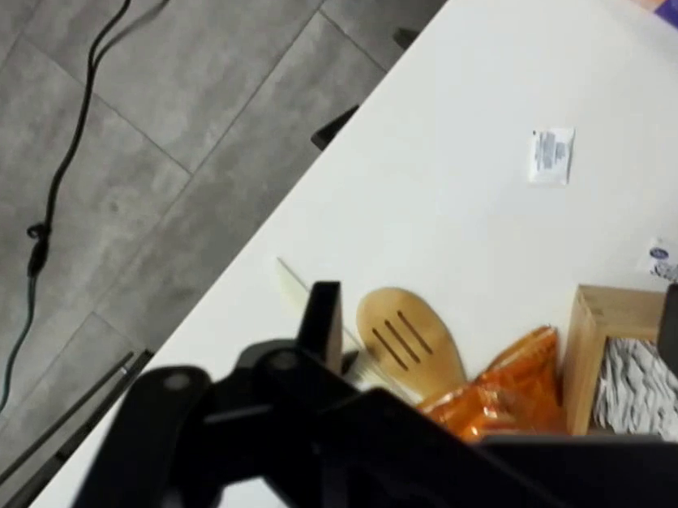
the surface at (268, 0) distance from viewpoint - 120.7 cm
depth to the surface at (577, 146) - 37.3 cm
depth of the surface at (503, 90) - 37.1 cm
nearer item, the surface at (610, 450) vs the surface at (15, 202) - the surface at (610, 450)
deeper of the surface at (94, 363) and the surface at (618, 325) - the surface at (94, 363)
the surface at (610, 450)–the surface at (268, 0) distance - 125.3 cm
